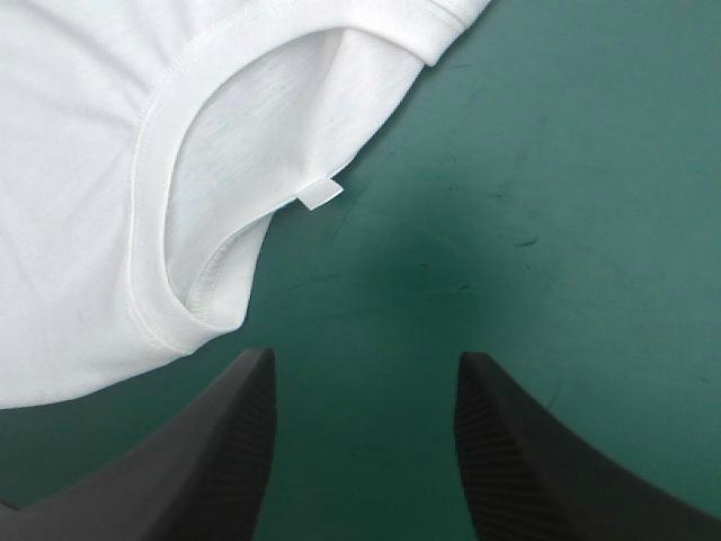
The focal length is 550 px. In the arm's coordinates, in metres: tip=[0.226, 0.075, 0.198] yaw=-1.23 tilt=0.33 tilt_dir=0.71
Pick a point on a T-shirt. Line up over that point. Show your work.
T-shirt: pixel (163, 123)
Spot straight below the gripper: (395, 302)
Gap right in the picture ≈ -0.104 m
Gap up in the picture ≈ 0.076 m
Picture right, in the arm's axes = (cos(yaw), sin(yaw)) = (cos(-1.23), sin(-1.23)) = (0.334, -0.942)
Picture up, in the arm's axes = (-sin(yaw), cos(yaw)) = (0.942, 0.334)
Move = gap right * picture right + gap up * picture up = -0.104 * (0.334, -0.942) + 0.076 * (0.942, 0.334) = (0.037, 0.123) m
Goal = tip + move = (0.226, 0.075) + (0.037, 0.123) = (0.263, 0.198) m
Distance to move = sqrt(0.037^2 + 0.123^2) = 0.128 m
Lined up to begin with (within 0.02 m)? 0.128 >= 0.02, so no
